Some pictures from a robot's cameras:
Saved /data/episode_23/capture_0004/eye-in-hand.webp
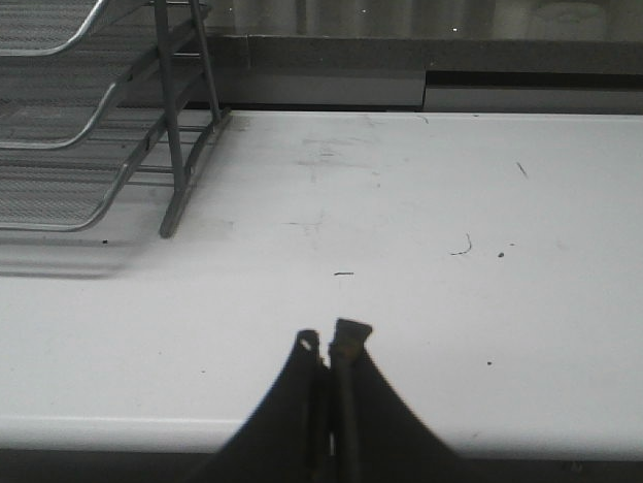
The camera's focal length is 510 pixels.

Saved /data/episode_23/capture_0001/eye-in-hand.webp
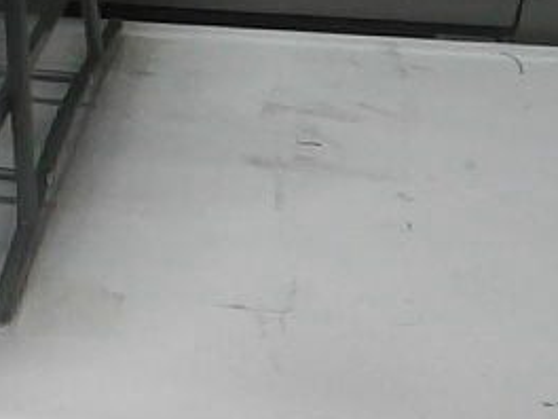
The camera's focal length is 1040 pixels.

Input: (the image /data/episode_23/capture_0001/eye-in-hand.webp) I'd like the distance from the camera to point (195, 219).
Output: around 53.3 cm
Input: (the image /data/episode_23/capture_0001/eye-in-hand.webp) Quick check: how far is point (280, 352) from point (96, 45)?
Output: around 25.2 cm
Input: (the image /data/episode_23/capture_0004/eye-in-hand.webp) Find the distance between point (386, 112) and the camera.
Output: around 67.0 cm
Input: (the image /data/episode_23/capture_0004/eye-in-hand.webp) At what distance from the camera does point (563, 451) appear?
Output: around 27.5 cm
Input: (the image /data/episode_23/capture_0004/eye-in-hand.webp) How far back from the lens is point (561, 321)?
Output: around 35.0 cm
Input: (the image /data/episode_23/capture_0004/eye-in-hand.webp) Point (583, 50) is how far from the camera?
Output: around 60.6 cm
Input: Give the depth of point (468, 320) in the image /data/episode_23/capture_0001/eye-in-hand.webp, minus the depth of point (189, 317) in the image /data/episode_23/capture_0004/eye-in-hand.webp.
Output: 13.5 cm
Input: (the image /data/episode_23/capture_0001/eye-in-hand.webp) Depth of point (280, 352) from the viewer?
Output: around 46.0 cm
